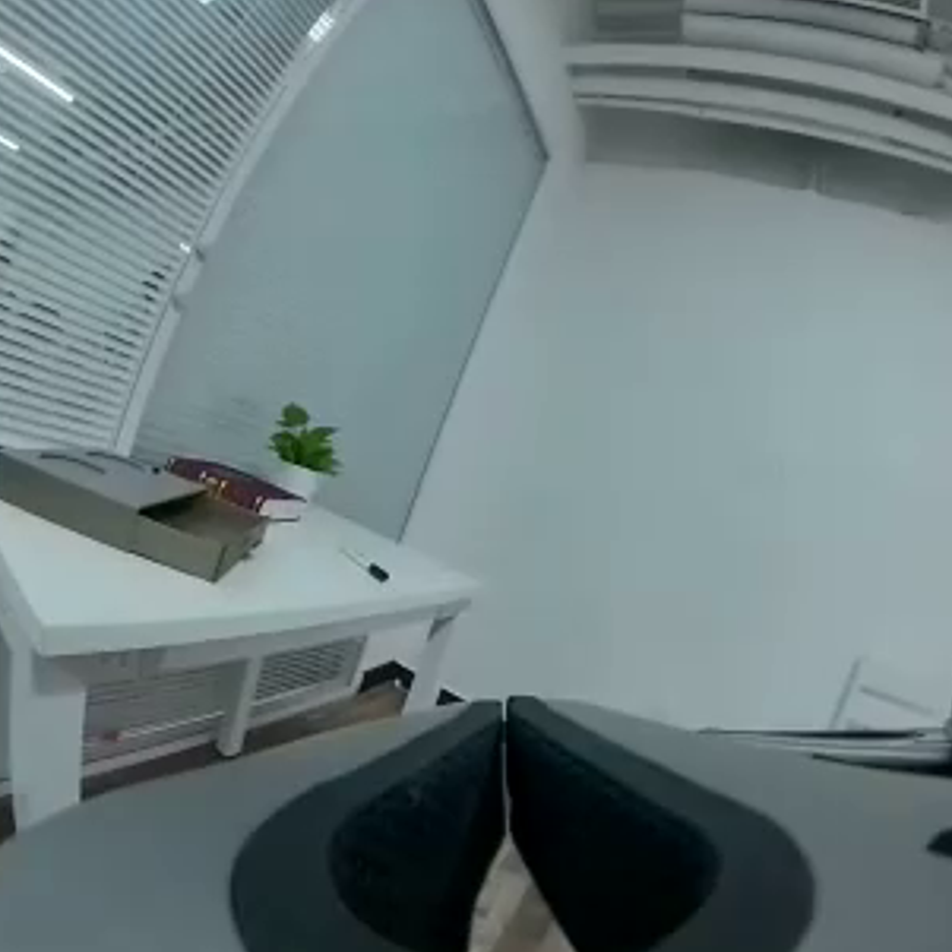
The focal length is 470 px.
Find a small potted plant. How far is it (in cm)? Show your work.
Location: (308, 460)
Endpoints: (301, 404), (311, 499)
Apparent span = √((311 - 301)² + (499 - 404)²) = 96 px
True span ≈ 20.2 cm
Depth = focal length · true span / apparent span = 470 · 20.2 / 96 = 98.9 cm
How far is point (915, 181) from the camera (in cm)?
160.7
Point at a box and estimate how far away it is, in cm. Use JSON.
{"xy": [124, 504], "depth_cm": 39.9}
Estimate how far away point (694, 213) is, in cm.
182.6
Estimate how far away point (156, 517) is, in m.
0.48
